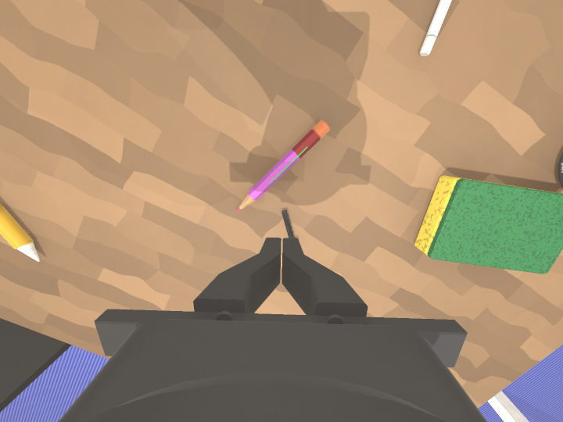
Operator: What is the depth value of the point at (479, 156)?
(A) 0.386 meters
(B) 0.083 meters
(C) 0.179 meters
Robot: C
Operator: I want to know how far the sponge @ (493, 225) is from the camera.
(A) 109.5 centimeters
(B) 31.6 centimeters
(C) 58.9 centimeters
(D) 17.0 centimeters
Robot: D
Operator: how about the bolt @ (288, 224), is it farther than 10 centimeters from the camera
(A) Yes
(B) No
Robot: A
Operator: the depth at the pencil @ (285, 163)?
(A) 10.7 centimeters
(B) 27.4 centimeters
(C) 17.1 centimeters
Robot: C
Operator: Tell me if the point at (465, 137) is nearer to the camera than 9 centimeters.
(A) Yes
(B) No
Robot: B
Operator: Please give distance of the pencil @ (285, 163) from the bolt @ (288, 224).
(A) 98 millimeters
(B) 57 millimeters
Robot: B
